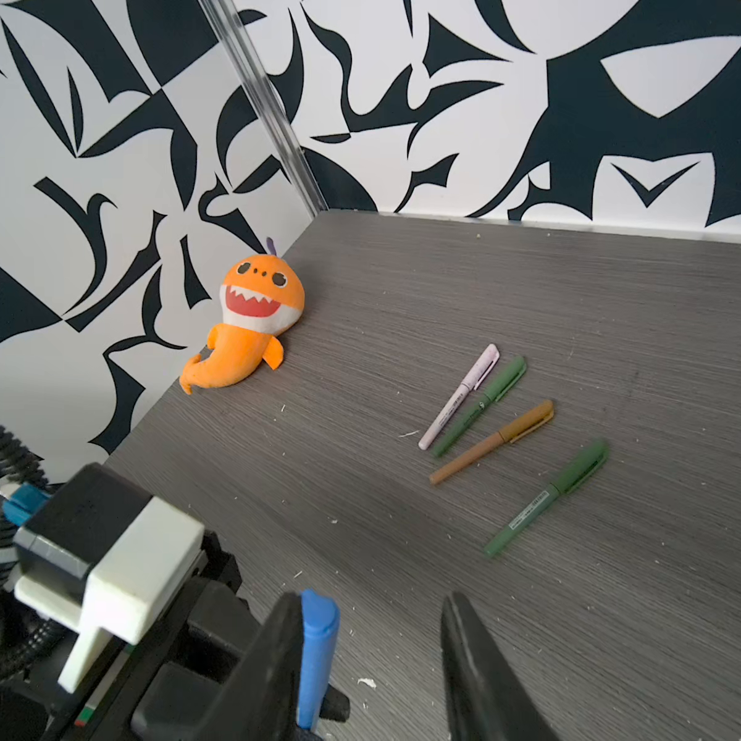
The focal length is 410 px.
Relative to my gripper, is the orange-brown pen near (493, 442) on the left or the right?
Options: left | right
right
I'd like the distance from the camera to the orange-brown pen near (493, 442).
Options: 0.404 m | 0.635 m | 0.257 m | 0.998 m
0.404 m
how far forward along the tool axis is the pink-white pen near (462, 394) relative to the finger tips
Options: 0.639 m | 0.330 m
0.330 m
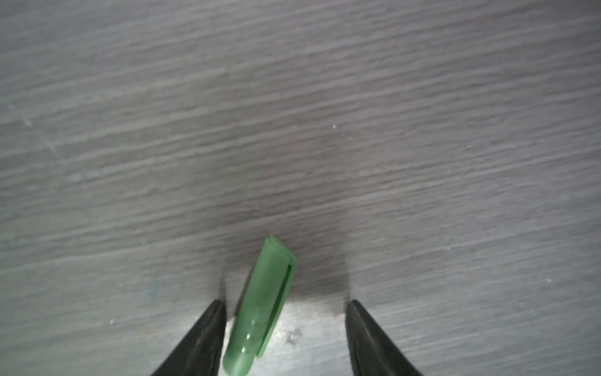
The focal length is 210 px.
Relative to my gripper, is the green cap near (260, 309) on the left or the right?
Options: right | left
left
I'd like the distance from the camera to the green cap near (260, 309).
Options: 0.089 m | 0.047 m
0.089 m
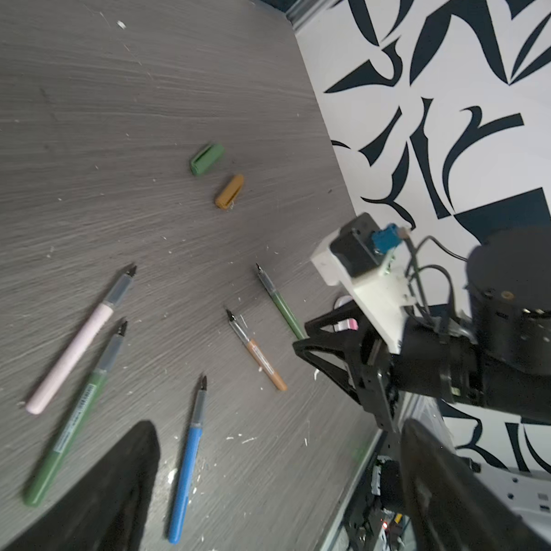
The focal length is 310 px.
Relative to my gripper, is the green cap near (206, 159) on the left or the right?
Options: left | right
left
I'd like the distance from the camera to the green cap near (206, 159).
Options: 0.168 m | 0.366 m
0.366 m
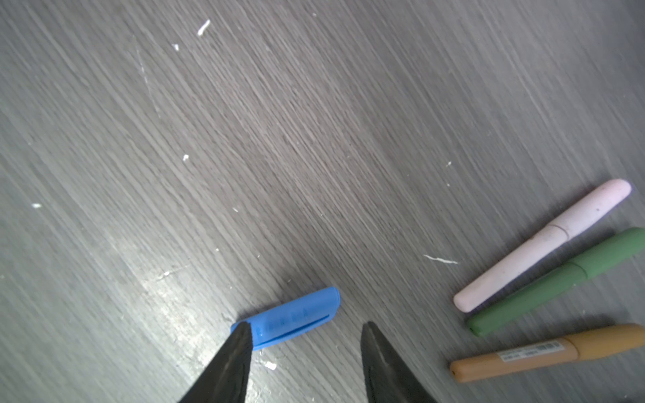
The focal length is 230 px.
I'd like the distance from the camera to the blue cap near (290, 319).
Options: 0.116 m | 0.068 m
0.116 m
